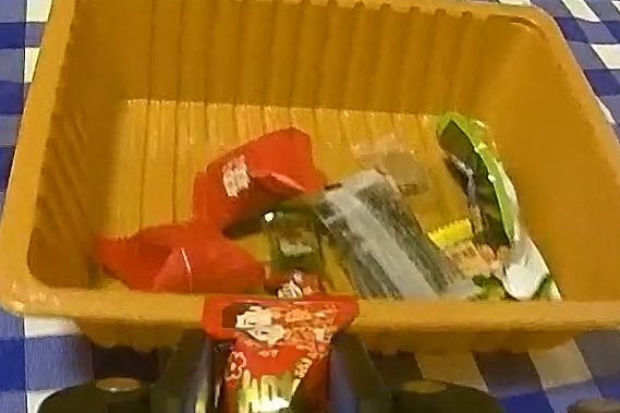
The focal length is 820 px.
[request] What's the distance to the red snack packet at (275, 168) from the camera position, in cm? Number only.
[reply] 36.1
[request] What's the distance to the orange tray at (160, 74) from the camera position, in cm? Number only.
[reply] 43.4
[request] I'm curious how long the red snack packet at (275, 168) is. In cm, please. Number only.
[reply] 6.0
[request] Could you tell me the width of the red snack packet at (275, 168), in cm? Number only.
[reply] 3.2
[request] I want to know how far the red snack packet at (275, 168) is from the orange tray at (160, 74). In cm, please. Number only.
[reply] 10.7
